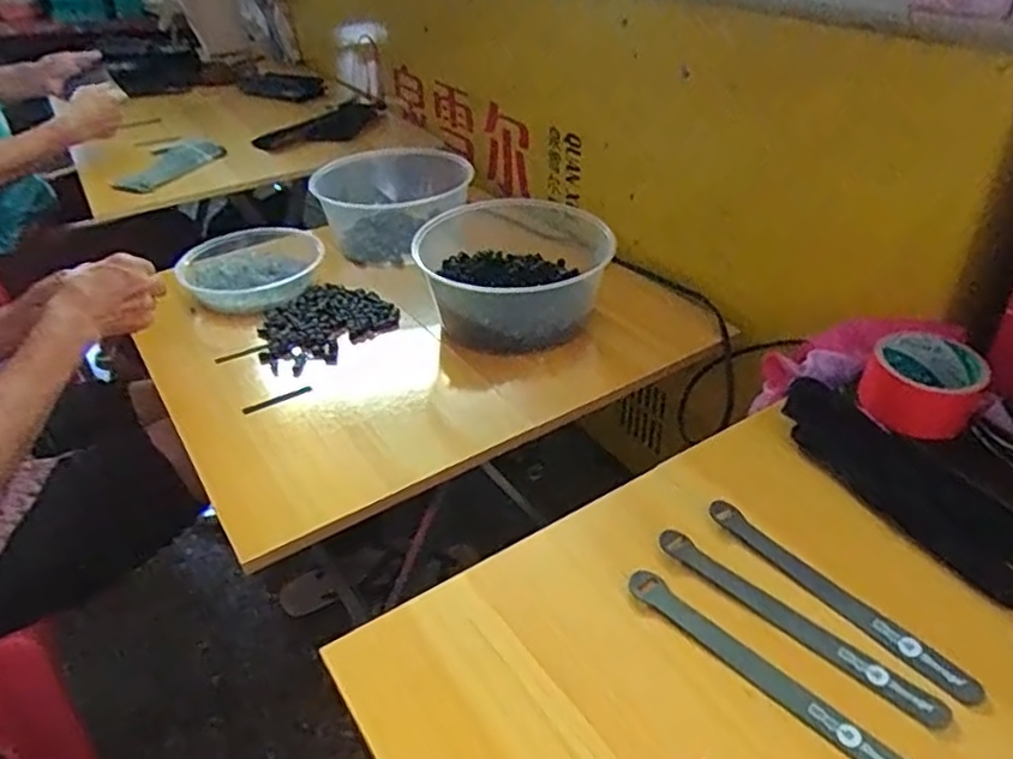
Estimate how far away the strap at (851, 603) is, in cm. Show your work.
Edges: (710, 507), (984, 701)
Real span ≈ 22.8 cm
Span in pixels = √((984 - 710)² + (701 - 507)²) = 336 px
Focal length ≈ 730 px
Distance = focal length · real span / span in pixels = 730 · 22.8 / 336 = 49.5 cm
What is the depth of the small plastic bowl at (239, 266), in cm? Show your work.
Edges: (183, 289), (325, 247)
Real span ≈ 20.8 cm
Span in pixels = √((325 - 183)² + (289 - 247)²) = 148 px
Distance = focal length · real span / span in pixels = 730 · 20.8 / 148 = 102.6 cm
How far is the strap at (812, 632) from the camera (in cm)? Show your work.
Edges: (659, 535), (949, 724)
Real span ≈ 22.7 cm
Span in pixels = √((949 - 659)² + (724 - 535)²) = 346 px
Distance = focal length · real span / span in pixels = 730 · 22.7 / 346 = 47.9 cm
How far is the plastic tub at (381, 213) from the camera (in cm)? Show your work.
Edges: (307, 184), (470, 184)
Real span ≈ 24.3 cm
Span in pixels = 470 - 307 = 163 px
Distance = focal length · real span / span in pixels = 730 · 24.3 / 163 = 108.8 cm
